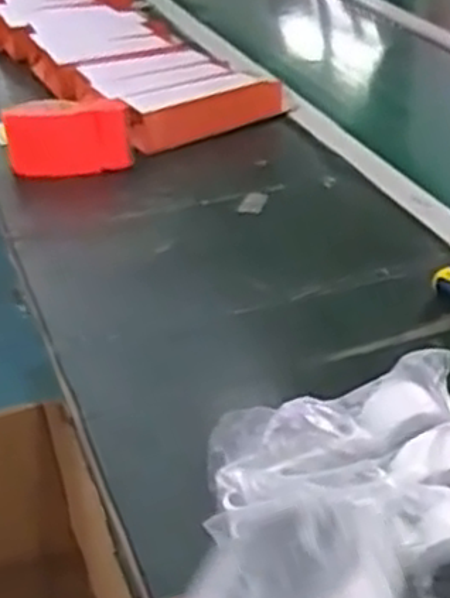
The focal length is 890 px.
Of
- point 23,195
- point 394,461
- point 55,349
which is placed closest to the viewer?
point 394,461

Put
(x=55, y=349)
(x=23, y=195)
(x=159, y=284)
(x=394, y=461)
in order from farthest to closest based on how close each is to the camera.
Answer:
(x=23, y=195) → (x=159, y=284) → (x=55, y=349) → (x=394, y=461)

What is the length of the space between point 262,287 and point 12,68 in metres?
0.815

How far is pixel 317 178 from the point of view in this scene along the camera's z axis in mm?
1052

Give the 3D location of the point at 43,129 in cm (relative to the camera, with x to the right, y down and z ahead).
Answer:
(-20.6, -19.0, 108.4)

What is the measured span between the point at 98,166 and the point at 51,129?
0.064 m

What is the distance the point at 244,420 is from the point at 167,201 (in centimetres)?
48.9

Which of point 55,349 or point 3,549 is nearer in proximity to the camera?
point 55,349

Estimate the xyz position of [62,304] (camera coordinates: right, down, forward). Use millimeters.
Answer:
(-146, 7, 835)

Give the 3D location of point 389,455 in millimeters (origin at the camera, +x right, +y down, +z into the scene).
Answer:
(105, 100, 560)

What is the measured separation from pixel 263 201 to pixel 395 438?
491 millimetres

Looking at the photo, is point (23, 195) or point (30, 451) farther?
point (23, 195)

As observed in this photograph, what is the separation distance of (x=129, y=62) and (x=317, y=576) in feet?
3.456

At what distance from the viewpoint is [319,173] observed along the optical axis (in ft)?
3.515

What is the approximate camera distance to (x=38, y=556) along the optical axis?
95.2cm

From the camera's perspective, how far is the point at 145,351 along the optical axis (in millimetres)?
769

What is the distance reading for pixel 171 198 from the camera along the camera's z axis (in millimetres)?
1038

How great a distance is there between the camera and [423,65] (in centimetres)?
200.6

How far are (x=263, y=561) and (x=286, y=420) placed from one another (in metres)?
0.229

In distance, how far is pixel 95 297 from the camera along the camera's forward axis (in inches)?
33.22

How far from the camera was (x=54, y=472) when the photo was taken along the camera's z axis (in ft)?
3.002

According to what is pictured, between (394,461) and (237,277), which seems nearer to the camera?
(394,461)

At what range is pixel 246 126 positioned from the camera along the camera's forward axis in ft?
3.962
